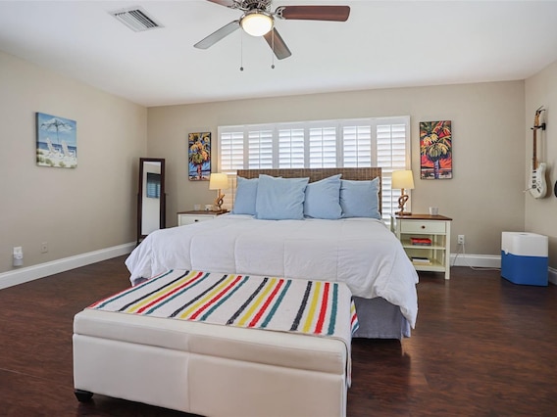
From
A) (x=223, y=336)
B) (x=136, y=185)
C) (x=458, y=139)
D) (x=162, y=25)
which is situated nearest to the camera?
(x=223, y=336)

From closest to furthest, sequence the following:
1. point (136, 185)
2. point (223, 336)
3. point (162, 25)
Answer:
point (223, 336) < point (162, 25) < point (136, 185)

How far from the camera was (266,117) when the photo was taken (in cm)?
448

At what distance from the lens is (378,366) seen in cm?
167

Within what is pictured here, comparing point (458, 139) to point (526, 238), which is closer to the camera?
point (526, 238)

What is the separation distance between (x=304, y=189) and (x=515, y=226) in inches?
111

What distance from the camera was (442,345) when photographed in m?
1.87

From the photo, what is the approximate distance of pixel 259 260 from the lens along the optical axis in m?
2.00

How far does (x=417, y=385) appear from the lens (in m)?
1.49

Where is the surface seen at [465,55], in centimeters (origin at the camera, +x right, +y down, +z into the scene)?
(196, -161, 299)

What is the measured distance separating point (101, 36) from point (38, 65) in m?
1.28

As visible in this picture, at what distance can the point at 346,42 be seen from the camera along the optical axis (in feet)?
9.14

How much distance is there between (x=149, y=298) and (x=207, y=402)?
61 centimetres

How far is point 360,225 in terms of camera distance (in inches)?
102

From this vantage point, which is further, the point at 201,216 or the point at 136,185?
the point at 136,185

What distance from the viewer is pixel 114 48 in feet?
9.88

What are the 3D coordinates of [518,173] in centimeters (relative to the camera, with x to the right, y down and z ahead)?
(310, -45, 365)

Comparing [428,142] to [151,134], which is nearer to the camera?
[428,142]

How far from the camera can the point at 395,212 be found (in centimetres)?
382

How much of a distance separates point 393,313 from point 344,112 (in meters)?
3.06

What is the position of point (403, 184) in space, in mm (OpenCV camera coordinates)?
(1568, -300, 3595)

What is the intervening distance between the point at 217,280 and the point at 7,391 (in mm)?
1134

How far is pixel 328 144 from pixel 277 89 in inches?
41.4
